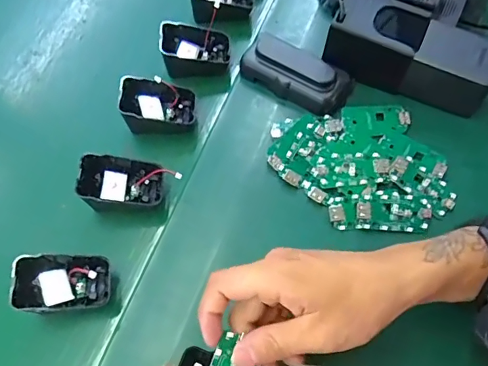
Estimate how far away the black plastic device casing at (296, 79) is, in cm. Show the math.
Endpoints: (247, 50), (345, 103)
True span ≈ 10.9 cm
Apparent span = √((345 − 247)² + (103 − 50)²) = 111 px
Focal length ≈ 450 px
Distance from the camera = focal length × true span ÷ apparent span = 450 × 10.9 ÷ 111 = 44.2 cm
